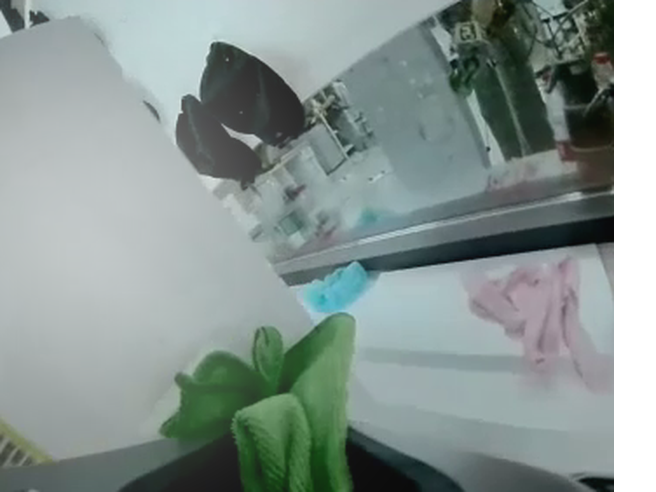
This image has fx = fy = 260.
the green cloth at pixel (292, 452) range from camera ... 2.8 inches
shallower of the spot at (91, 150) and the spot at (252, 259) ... the spot at (91, 150)
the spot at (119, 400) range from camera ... 2.8 inches
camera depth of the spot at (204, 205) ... 4.6 inches
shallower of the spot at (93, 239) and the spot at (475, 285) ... the spot at (93, 239)
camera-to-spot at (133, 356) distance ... 3.2 inches
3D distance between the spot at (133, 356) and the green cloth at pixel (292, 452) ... 2.7 inches
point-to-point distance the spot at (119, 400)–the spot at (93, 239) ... 2.4 inches
